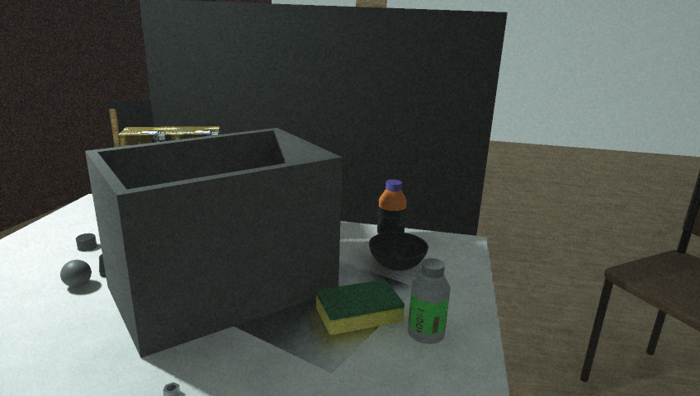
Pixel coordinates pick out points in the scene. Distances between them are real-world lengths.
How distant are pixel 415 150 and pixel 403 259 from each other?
51.4 centimetres

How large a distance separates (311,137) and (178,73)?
39.1 centimetres

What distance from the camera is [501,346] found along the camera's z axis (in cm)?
67.6

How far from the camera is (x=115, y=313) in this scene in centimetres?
71.5

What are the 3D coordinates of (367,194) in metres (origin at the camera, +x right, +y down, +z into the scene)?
(0.048, -0.010, 1.342)

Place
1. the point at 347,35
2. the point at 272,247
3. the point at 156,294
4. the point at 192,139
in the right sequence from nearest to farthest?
the point at 156,294 < the point at 272,247 < the point at 192,139 < the point at 347,35

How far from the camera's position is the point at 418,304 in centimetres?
66.1

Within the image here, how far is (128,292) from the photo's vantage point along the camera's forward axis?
61.2cm

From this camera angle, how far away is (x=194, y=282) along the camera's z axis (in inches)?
25.15

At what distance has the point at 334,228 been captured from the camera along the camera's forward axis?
2.449 feet

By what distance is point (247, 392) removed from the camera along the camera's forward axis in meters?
0.58

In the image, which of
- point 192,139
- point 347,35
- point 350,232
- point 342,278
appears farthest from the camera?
point 347,35

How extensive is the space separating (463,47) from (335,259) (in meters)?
0.66

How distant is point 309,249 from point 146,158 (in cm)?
27.6

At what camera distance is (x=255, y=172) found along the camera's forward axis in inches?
25.16

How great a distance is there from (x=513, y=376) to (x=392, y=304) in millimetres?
1391

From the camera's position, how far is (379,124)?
4.160 feet

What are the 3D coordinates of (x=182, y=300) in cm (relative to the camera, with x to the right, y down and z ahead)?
(-21.3, 13.1, 63.7)

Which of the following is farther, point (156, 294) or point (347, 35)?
point (347, 35)

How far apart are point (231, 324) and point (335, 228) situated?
0.20 metres

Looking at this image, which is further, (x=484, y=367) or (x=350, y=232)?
(x=350, y=232)

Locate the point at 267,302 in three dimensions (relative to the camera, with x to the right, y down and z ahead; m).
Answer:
(-0.118, 0.150, 0.718)

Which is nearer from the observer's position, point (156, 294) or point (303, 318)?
point (156, 294)
